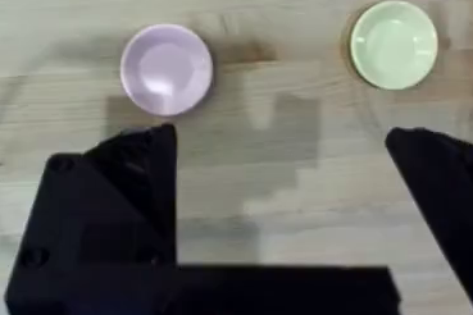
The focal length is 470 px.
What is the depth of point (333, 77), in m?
0.42
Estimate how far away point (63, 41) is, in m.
0.41
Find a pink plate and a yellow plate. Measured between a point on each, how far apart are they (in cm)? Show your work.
Pink plate: pixel (165, 68), depth ~ 40.5 cm
Yellow plate: pixel (394, 37), depth ~ 42.1 cm
Difference across the image ~ 20.8 cm
Depth difference = 42.1 - 40.5 = 1.6 cm
Total distance = sqrt(difference across the image**2 + depth difference**2) = sqrt(20.8**2 + 1.6**2) = 20.9 cm
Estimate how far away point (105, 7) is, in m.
0.41
